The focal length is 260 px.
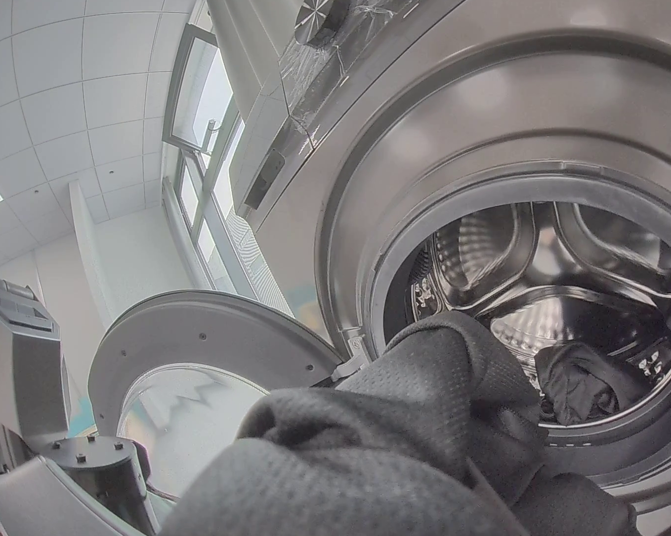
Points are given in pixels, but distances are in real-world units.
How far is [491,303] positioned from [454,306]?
8.5 cm

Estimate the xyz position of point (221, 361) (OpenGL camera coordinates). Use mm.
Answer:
(-135, -107, -285)

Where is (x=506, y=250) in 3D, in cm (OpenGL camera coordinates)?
(29.3, 2.9, -38.0)

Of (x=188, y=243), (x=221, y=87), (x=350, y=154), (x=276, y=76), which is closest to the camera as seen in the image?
(x=350, y=154)

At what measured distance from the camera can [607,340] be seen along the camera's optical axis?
23.1cm

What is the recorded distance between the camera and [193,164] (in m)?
2.658

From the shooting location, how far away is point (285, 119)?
21.9cm

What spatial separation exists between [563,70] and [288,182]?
9.81 inches

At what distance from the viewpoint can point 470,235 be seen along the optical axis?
1.432ft

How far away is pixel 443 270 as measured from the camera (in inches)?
20.52

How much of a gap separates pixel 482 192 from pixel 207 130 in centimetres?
262.7

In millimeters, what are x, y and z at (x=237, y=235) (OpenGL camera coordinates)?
(-1006, 329, -2613)

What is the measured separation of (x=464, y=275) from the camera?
479 mm

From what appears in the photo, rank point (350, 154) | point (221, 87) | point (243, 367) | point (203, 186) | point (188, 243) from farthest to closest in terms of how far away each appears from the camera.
point (188, 243), point (203, 186), point (221, 87), point (243, 367), point (350, 154)

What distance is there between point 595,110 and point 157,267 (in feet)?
13.693

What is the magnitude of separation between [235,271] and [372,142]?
9.145ft

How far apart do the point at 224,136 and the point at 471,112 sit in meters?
2.421

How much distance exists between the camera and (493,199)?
0.422ft

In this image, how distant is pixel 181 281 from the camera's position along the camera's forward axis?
345.3 centimetres

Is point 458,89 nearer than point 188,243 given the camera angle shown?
Yes

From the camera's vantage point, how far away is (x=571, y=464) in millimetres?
153

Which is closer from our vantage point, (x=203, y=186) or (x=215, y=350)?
(x=215, y=350)

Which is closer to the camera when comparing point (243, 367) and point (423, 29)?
point (423, 29)
